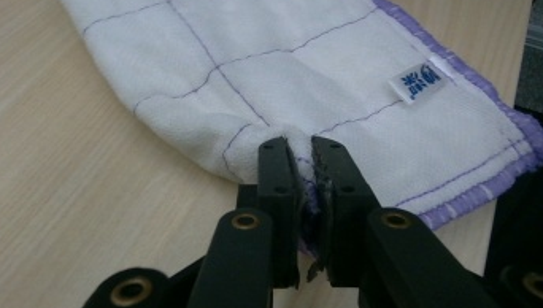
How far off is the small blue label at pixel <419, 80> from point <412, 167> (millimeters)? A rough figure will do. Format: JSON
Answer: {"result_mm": 47}
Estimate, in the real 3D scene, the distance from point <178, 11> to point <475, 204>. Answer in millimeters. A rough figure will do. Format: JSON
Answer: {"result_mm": 148}
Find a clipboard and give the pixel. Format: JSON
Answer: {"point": null}
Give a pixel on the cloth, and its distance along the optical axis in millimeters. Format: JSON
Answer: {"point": [277, 53], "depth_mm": 156}
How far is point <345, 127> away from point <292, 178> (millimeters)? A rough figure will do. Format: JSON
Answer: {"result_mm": 49}
